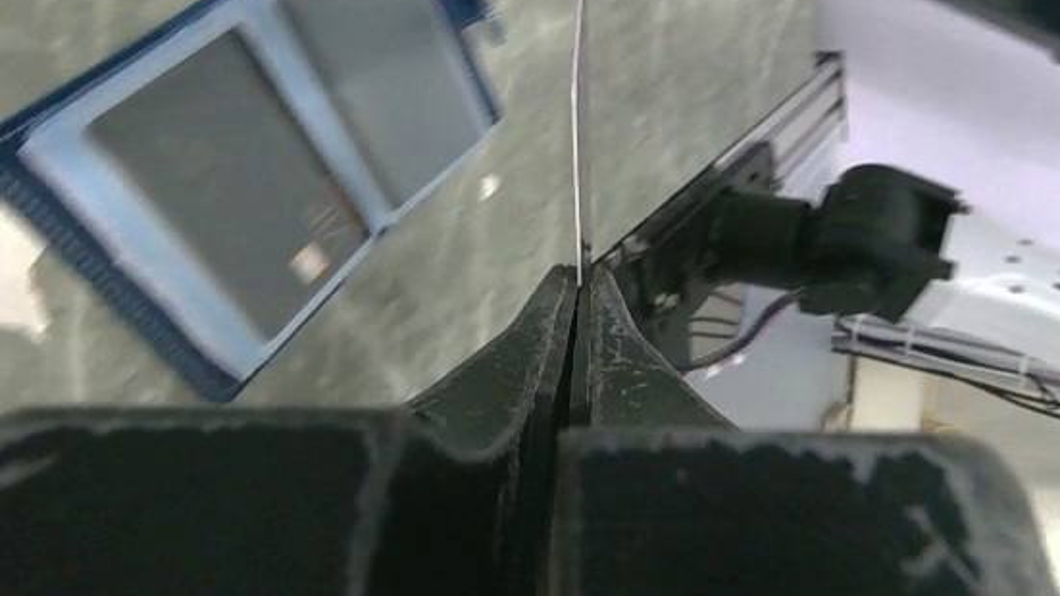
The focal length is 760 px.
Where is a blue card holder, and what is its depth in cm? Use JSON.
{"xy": [216, 175], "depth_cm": 22.1}
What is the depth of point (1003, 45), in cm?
64.3
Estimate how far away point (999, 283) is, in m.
0.408
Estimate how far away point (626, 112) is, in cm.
42.5
